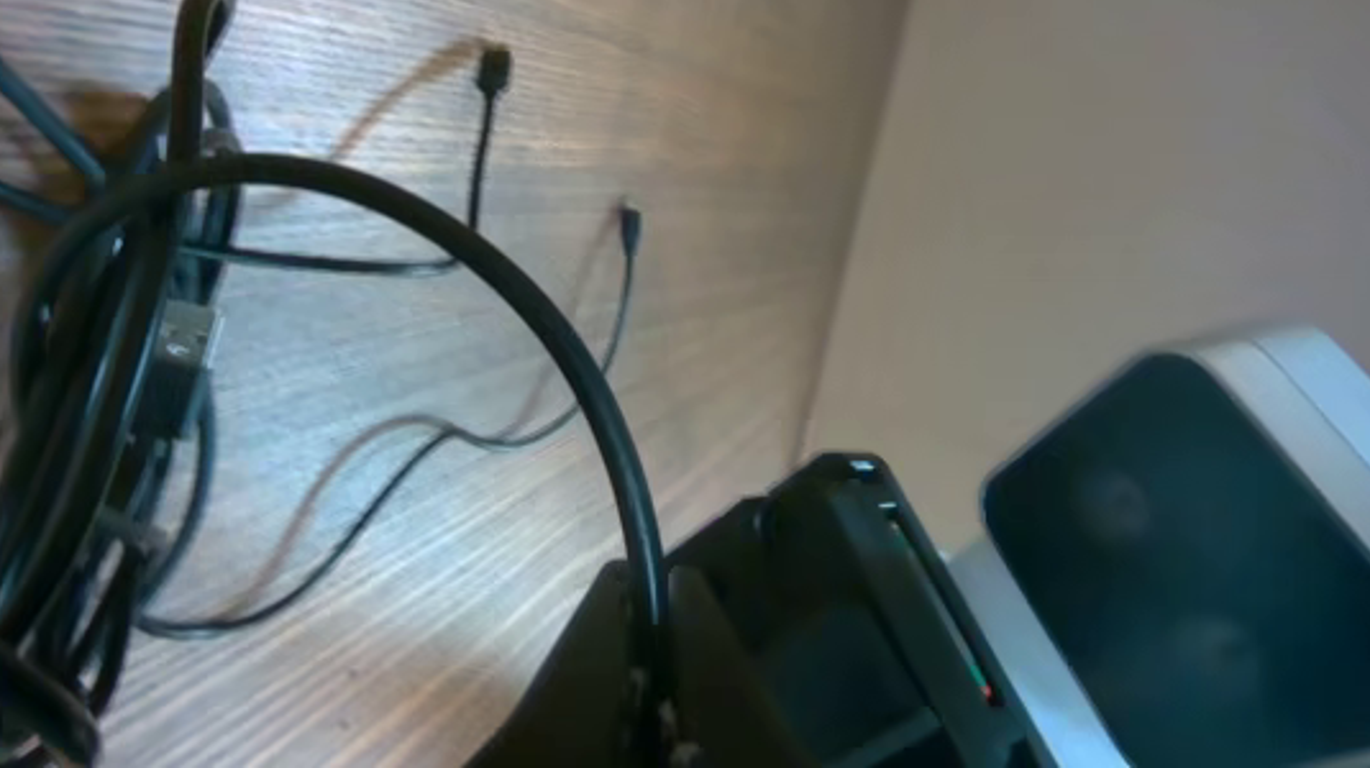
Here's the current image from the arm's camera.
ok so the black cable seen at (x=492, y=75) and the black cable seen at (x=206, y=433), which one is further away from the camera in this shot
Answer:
The black cable seen at (x=492, y=75).
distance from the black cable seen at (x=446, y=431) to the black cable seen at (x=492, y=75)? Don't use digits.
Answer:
Five inches.
